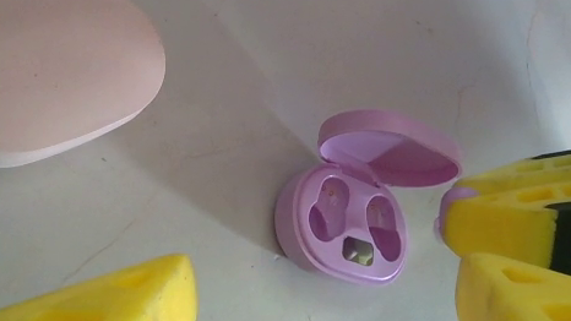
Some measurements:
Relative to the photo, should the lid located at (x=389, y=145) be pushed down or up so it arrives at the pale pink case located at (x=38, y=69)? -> Up
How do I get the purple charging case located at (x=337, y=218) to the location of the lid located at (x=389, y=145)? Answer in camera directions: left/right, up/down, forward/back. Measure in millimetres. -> 17 millimetres to the right, 27 millimetres up, 9 millimetres back
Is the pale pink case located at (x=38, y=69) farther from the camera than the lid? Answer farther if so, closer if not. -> Closer
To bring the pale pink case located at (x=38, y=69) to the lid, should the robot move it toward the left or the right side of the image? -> Right
